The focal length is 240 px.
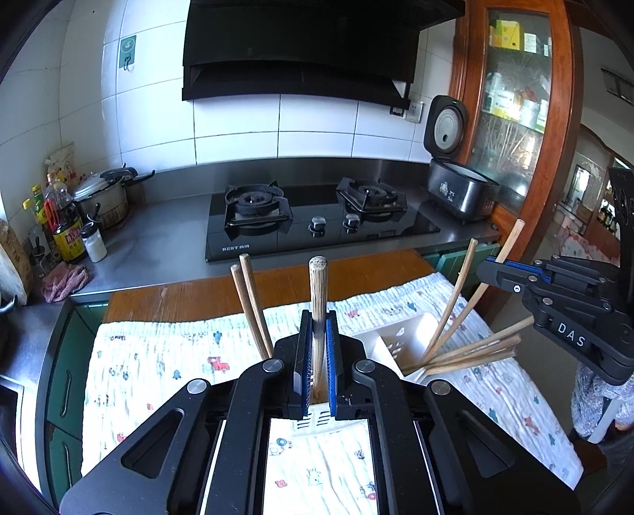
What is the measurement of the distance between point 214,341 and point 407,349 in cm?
30.4

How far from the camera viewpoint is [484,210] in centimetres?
85.0

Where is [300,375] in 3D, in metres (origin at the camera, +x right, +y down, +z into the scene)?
(-0.007, 0.041, 0.077)

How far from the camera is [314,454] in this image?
0.237 metres

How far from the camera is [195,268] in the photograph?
532mm

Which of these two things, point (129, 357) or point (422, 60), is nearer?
point (129, 357)

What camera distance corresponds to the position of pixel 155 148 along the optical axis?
72.0 cm

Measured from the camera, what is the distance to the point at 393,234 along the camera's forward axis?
0.741 m

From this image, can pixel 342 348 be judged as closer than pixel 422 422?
No

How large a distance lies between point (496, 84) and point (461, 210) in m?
0.712

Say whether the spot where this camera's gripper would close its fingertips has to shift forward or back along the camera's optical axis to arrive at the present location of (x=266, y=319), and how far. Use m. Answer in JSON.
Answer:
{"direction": "forward", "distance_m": 0.286}

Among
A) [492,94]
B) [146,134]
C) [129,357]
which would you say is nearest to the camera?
[129,357]

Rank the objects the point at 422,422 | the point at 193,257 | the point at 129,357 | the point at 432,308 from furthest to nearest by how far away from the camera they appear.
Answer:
1. the point at 193,257
2. the point at 432,308
3. the point at 129,357
4. the point at 422,422

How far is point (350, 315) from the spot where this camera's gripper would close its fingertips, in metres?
0.326

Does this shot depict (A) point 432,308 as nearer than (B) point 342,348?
No

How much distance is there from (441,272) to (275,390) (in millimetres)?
829

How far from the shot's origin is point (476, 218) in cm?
86.0

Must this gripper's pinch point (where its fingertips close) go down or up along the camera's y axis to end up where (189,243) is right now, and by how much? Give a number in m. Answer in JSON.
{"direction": "up", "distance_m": 0.070}

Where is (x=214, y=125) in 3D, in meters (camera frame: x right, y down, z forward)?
(-0.397, -0.491, 0.766)

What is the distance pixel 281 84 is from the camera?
2.317 feet

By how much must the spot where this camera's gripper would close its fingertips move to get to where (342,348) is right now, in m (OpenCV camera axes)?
(0.009, 0.003, -0.035)

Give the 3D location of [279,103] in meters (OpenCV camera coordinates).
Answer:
(-0.153, -0.582, 0.798)

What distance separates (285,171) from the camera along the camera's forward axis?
0.952m

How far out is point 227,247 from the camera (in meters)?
0.607

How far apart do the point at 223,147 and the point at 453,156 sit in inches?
41.39

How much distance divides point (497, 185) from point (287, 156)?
90.7 centimetres

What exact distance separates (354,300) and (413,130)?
988 millimetres
